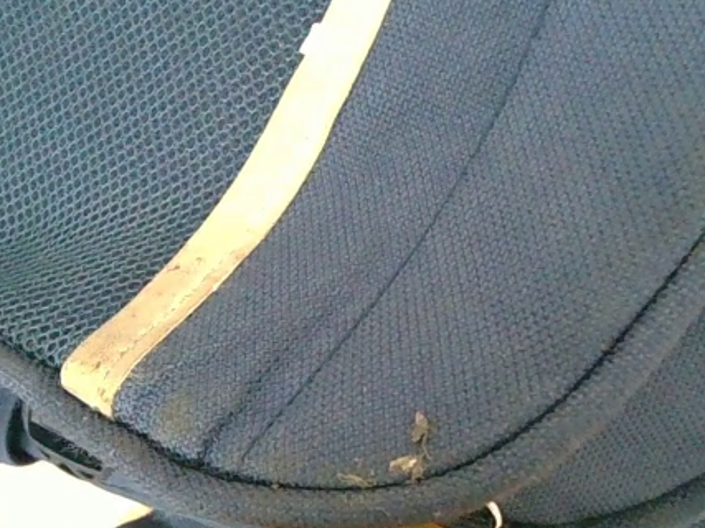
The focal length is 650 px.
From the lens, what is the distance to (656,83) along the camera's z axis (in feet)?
0.30

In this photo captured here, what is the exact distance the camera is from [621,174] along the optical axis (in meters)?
0.09

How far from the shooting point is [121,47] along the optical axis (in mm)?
120

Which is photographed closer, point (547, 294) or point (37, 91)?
point (547, 294)

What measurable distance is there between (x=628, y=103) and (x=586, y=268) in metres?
0.03

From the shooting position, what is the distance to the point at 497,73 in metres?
0.10

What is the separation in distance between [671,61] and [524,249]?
0.108ft

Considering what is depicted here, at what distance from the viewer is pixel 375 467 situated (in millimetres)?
82

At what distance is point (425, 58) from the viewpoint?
106 mm

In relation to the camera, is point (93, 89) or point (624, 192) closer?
point (624, 192)

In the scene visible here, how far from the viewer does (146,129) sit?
4.73 inches

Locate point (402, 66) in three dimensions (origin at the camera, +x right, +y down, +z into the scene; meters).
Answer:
(0.008, -0.032, 0.107)

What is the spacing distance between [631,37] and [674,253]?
3.2cm

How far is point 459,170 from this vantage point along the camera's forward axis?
0.10m

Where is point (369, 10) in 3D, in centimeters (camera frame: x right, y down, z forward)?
(0.3, -4.1, 10.9)

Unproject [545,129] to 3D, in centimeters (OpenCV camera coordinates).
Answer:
(2.9, -2.0, 9.9)

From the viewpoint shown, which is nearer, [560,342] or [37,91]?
[560,342]

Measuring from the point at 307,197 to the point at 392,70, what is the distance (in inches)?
0.98

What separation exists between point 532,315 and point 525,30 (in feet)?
0.15

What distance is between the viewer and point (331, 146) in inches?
4.36

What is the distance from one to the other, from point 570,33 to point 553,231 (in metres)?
0.03
